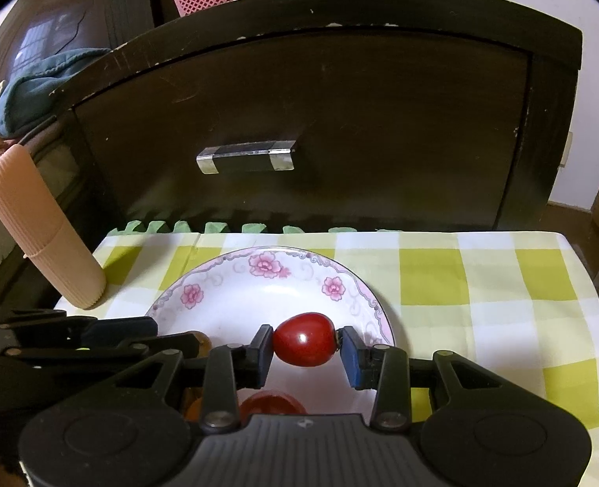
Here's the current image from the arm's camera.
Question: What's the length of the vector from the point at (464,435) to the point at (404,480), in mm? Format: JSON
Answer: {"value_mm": 19}

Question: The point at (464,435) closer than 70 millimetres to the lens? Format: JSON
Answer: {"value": true}

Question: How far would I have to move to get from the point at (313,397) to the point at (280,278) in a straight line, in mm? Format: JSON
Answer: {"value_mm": 95}

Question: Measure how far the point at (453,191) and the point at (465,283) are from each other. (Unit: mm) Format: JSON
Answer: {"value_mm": 78}

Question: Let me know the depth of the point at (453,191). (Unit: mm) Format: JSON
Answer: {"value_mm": 220}

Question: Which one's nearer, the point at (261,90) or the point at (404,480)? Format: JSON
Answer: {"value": "point at (404,480)"}

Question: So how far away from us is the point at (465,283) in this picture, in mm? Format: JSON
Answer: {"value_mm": 205}

